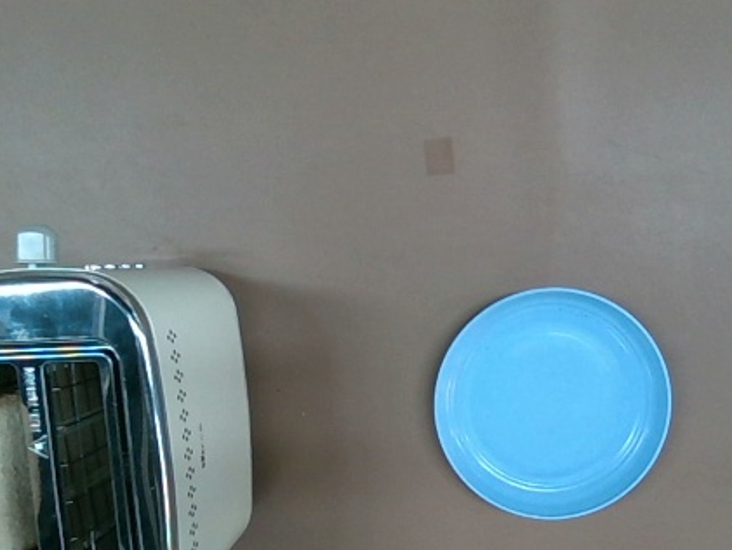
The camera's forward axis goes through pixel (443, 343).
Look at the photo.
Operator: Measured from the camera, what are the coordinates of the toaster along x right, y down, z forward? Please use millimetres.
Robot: (-196, 6, 404)
